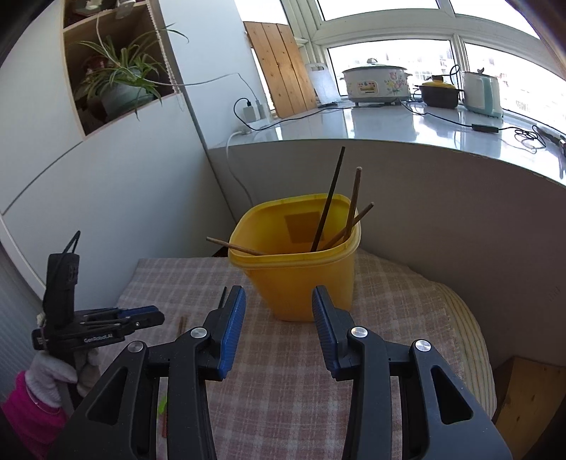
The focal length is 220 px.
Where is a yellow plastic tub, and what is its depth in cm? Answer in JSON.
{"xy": [282, 227], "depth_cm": 30.9}
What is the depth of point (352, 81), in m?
0.601
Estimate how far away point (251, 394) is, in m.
0.216
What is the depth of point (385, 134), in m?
0.292
